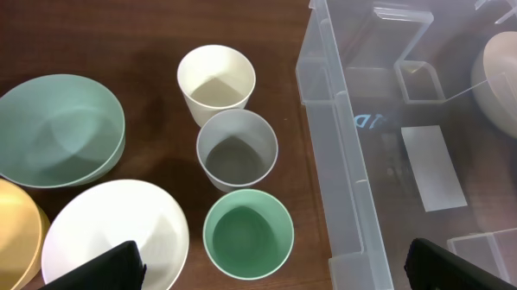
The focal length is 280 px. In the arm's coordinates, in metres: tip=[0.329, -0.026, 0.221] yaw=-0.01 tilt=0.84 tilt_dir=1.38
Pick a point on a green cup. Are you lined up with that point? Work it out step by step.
Green cup: pixel (248, 233)
Spot straight below the gripper: (235, 260)
Offset right in the picture ≈ 0.014 m
Offset up in the picture ≈ 0.029 m
Picture right, in the arm's axes = (cos(yaw), sin(yaw)) = (cos(-0.01), sin(-0.01)) = (1.000, -0.010)
Picture up, in the arm's axes = (-sin(yaw), cos(yaw)) = (0.010, 1.000)
Move = offset right · picture right + offset up · picture up = 0.014 · (1.000, -0.010) + 0.029 · (0.010, 1.000) = (0.014, 0.029) m
Goal = tip + move = (0.329, -0.026) + (0.014, 0.029) = (0.343, 0.003) m
Distance to move = √(0.014² + 0.029²) = 0.032 m
Lined up (within 0.02 m)? 0.032 ≥ 0.02, so no
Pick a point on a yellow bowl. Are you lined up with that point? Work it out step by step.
Yellow bowl: pixel (13, 246)
Spot straight below the gripper: (235, 260)
Offset right in the picture ≈ -0.211 m
Offset up in the picture ≈ 0.010 m
Picture right, in the arm's axes = (cos(yaw), sin(yaw)) = (cos(-0.01), sin(-0.01)) = (1.000, -0.010)
Picture up, in the arm's axes = (-sin(yaw), cos(yaw)) = (0.010, 1.000)
Move = offset right · picture right + offset up · picture up = -0.211 · (1.000, -0.010) + 0.010 · (0.010, 1.000) = (-0.211, 0.012) m
Goal = tip + move = (0.329, -0.026) + (-0.211, 0.012) = (0.118, -0.014) m
Distance to move = √((-0.211)² + 0.012²) = 0.211 m
Lined up (within 0.02 m)? 0.211 ≥ 0.02, so no
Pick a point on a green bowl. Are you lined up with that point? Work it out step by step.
Green bowl: pixel (56, 129)
Spot straight below the gripper: (235, 260)
Offset right in the picture ≈ -0.206 m
Offset up in the picture ≈ 0.133 m
Picture right, in the arm's axes = (cos(yaw), sin(yaw)) = (cos(-0.01), sin(-0.01)) = (1.000, -0.010)
Picture up, in the arm's axes = (-sin(yaw), cos(yaw)) = (0.010, 1.000)
Move = offset right · picture right + offset up · picture up = -0.206 · (1.000, -0.010) + 0.133 · (0.010, 1.000) = (-0.205, 0.135) m
Goal = tip + move = (0.329, -0.026) + (-0.205, 0.135) = (0.124, 0.109) m
Distance to move = √((-0.205)² + 0.135²) = 0.245 m
Lined up (within 0.02 m)? 0.245 ≥ 0.02, so no
